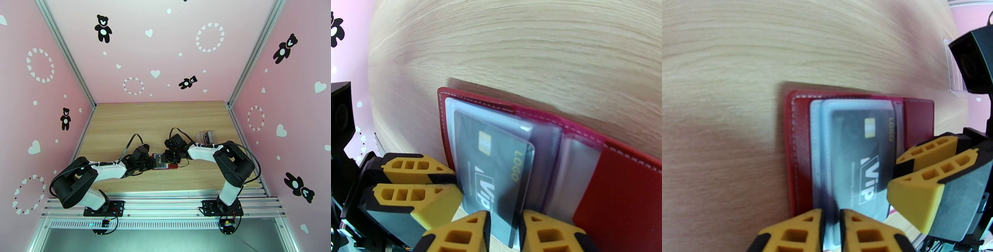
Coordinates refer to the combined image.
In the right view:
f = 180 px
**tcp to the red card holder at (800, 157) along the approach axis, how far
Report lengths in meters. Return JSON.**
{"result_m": 0.009}

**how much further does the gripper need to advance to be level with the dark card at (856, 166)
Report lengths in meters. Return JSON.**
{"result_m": 0.018}

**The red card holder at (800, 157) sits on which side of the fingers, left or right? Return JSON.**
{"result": "left"}

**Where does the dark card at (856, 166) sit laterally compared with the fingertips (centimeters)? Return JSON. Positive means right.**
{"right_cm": 1.3}

